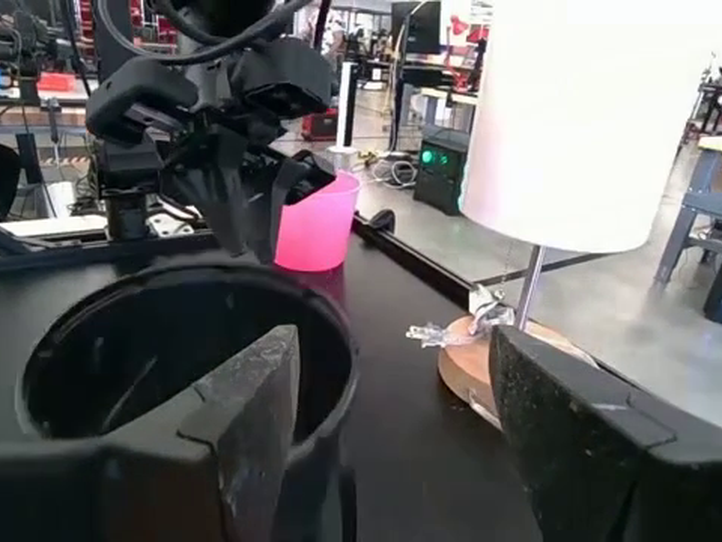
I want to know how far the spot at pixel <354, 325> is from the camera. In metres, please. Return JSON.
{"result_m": 0.57}
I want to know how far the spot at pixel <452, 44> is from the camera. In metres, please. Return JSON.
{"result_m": 3.99}
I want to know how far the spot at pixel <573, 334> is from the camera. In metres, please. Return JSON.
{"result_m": 2.28}
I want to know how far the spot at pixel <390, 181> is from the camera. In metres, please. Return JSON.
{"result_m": 4.32}
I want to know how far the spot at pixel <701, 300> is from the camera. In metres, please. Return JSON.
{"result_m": 2.76}
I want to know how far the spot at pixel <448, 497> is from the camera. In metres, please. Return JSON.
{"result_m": 0.36}
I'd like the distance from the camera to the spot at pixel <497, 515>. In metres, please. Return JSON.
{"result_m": 0.35}
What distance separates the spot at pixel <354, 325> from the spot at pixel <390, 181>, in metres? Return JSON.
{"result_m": 3.86}
